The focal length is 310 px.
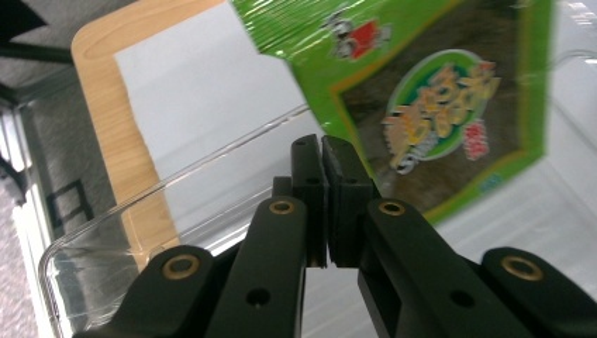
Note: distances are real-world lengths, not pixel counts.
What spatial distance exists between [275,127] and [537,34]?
0.149 meters

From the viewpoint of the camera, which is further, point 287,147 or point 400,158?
point 287,147

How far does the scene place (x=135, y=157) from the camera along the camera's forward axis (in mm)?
234

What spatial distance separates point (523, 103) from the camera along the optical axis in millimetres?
147

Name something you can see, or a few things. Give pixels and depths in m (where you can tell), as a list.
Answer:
- clear plastic tray (90, 240)
- green snack packet (438, 106): 0.137 m

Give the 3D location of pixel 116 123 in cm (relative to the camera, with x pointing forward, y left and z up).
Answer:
(24.9, 15.0, 3.8)

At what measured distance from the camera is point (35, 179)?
3.217 feet

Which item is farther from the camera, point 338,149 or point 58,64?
point 58,64

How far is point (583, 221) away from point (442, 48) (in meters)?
0.150

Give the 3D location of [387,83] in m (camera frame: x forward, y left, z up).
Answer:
(0.126, -0.037, 0.035)

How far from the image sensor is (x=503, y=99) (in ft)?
0.470

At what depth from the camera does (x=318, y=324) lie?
17.6cm

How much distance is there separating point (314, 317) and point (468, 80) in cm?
14.7

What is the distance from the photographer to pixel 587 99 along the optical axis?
202 millimetres

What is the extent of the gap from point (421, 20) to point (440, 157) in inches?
2.61

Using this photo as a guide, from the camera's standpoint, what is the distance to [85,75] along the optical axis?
0.884ft

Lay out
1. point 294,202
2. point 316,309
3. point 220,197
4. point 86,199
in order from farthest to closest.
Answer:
point 86,199
point 220,197
point 316,309
point 294,202

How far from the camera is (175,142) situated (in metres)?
0.220
